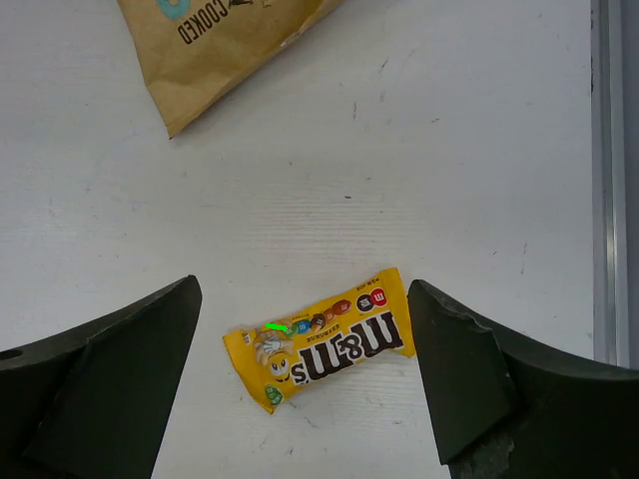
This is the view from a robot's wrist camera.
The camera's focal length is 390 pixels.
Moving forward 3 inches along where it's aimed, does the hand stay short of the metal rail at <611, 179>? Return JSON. {"value": true}
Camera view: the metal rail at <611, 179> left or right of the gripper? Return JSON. {"value": "right"}
